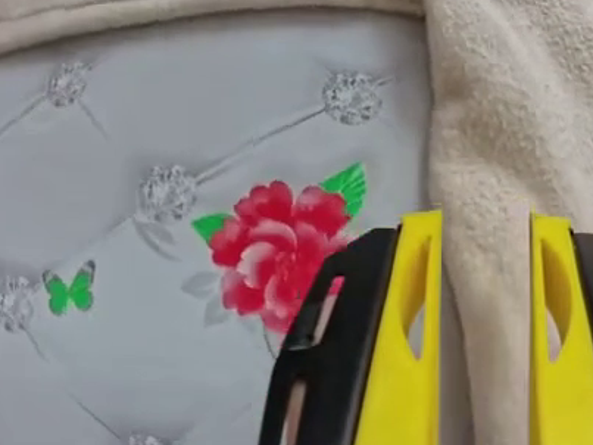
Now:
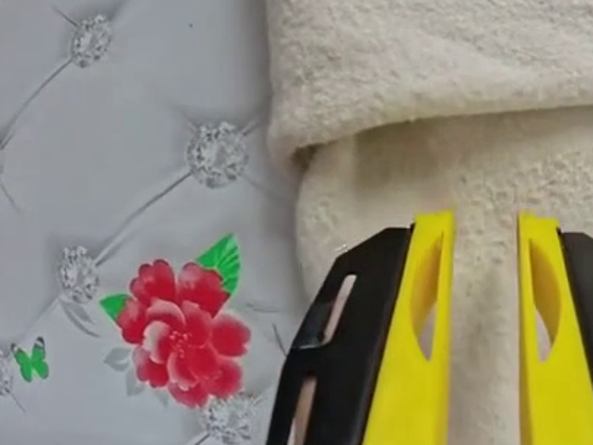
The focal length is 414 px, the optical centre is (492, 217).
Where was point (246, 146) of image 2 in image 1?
[380, 94]
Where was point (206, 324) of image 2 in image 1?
[321, 246]
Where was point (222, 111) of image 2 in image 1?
[359, 64]
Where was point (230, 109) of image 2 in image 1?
[366, 64]
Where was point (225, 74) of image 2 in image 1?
[362, 38]
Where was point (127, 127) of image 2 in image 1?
[257, 64]
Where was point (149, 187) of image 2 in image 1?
[276, 116]
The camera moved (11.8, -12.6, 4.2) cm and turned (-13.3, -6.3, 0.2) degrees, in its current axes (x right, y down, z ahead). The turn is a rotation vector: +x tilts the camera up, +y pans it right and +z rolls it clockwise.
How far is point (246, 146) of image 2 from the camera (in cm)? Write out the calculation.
Same point in image 1: (380, 94)
Lens distortion: too large to triangulate
Depth ≈ 26.5 cm
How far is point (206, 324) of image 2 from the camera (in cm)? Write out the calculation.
Same point in image 1: (321, 246)
Lens distortion: too large to triangulate
Depth ≈ 25.8 cm
